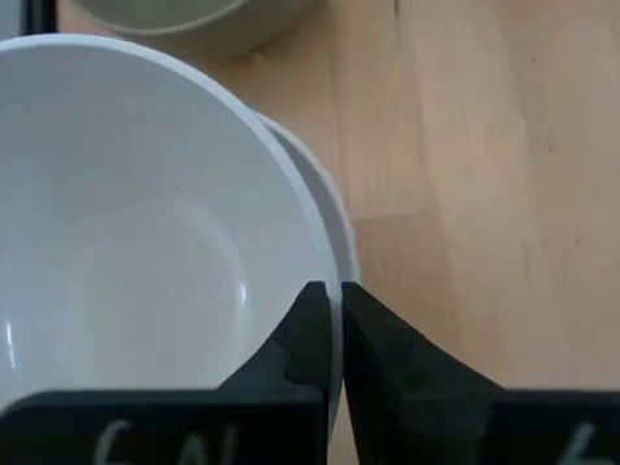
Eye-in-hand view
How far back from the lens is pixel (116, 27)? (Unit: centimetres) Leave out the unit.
20.0

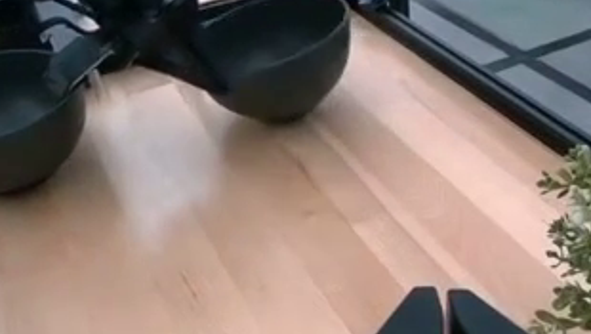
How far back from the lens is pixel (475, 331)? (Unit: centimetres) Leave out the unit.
8.2

